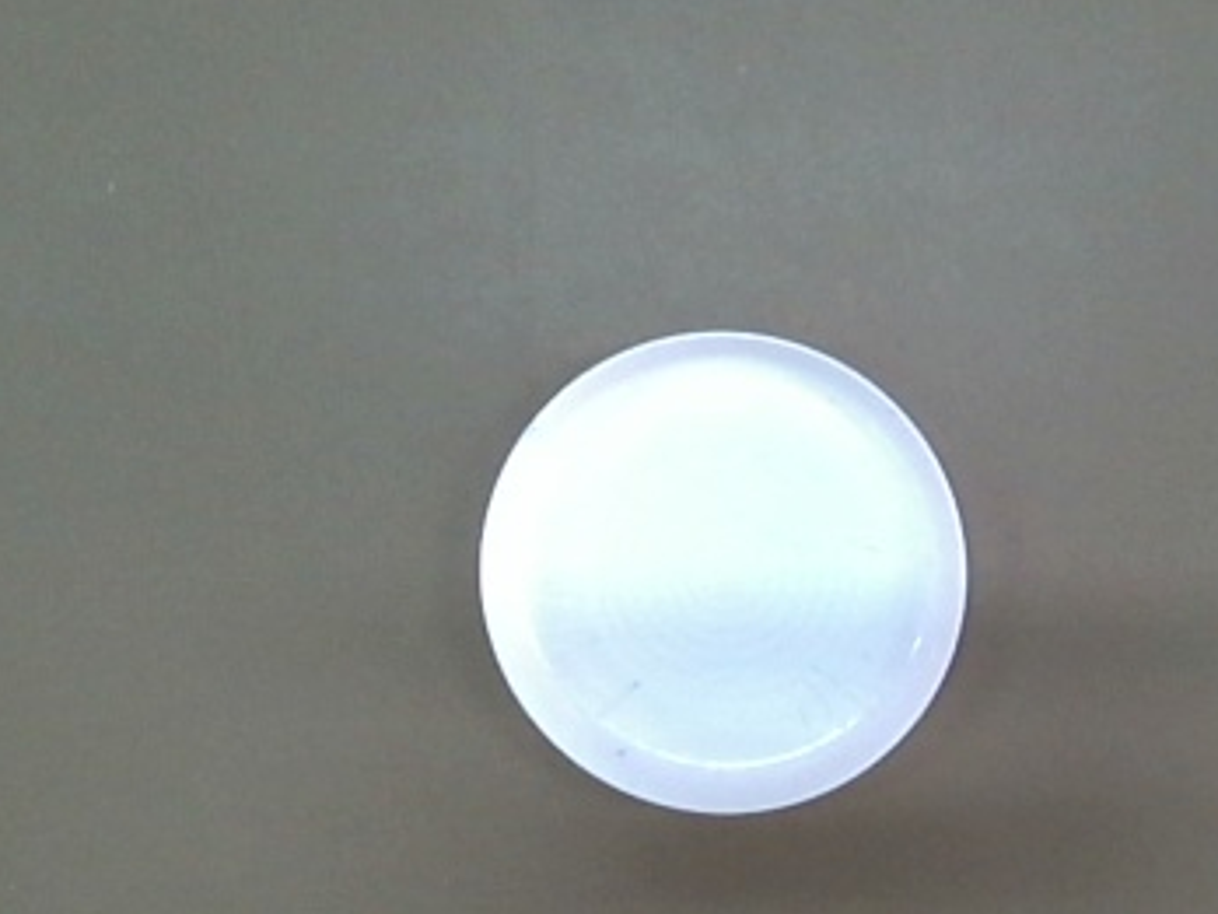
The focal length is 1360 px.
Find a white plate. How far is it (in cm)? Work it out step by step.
Pixel: (719, 530)
Edges: (481, 572), (964, 572)
Apparent span = 964 - 481 = 483 px
True span ≈ 18.4 cm
Depth = focal length · true span / apparent span = 1360 · 18.4 / 483 = 51.8 cm
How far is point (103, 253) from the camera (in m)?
0.510
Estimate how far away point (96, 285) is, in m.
0.512
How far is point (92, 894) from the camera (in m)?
0.553
